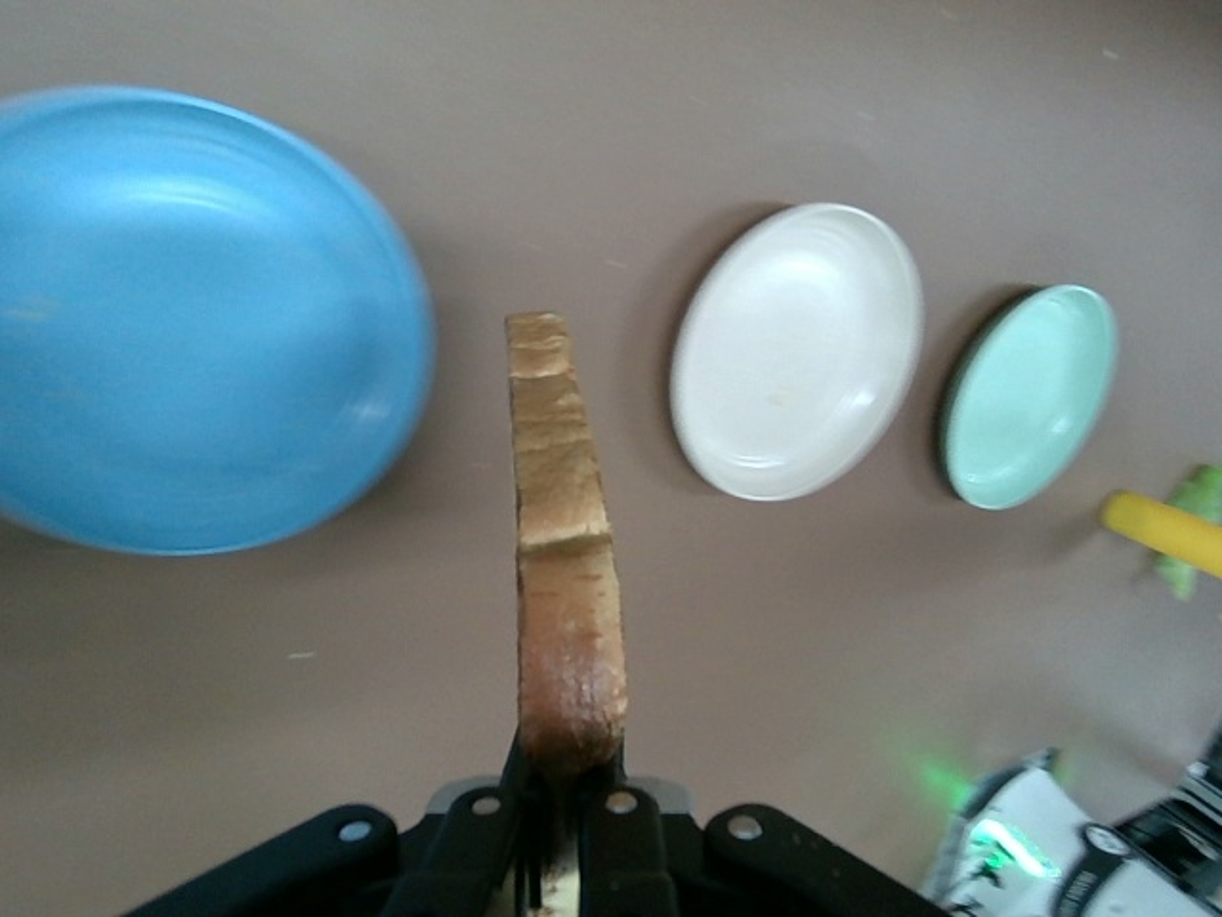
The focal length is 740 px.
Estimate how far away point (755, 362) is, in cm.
48.1
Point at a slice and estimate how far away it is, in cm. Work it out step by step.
Location: (564, 554)
Edges: (518, 547), (612, 545)
Apparent size = √((612 - 518)² + (547 - 545)²) = 94 px
Actual size ≈ 1.6 cm
Depth = focal length × actual size / apparent size = 740 × 1.6 / 94 = 12.6 cm
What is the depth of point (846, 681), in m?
0.701
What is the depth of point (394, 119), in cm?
33.9
